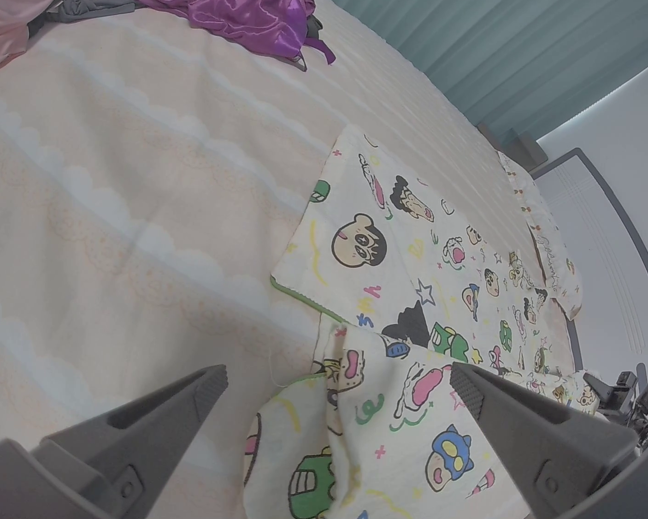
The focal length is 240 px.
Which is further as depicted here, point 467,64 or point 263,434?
point 467,64

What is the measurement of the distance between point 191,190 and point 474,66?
1606 millimetres

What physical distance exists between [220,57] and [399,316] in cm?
28.7

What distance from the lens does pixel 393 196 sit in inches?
9.04

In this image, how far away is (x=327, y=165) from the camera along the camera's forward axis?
194 millimetres

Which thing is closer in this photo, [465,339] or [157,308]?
[157,308]

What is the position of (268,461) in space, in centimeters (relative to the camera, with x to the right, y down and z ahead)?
(-2.5, 8.7, 8.4)

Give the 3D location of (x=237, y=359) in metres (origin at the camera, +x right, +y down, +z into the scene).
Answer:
(-0.042, 0.048, 0.107)

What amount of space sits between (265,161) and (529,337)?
19.12 inches

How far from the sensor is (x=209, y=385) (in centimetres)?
7.9

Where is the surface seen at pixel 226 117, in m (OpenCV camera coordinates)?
(-0.075, -0.107, 0.158)

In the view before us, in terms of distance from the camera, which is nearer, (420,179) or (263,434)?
(263,434)

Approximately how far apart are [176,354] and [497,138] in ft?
6.438

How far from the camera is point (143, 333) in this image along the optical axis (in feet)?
0.293

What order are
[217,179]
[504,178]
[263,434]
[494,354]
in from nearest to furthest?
1. [263,434]
2. [217,179]
3. [494,354]
4. [504,178]

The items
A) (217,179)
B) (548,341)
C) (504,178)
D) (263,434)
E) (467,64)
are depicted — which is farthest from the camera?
(467,64)

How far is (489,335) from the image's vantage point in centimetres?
23.9

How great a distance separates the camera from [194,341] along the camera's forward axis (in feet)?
0.329

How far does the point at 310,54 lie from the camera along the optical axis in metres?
0.289

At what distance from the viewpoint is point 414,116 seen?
1.356 feet

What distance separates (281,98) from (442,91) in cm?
144.1

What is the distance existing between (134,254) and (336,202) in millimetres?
133

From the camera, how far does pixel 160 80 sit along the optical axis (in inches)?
5.36
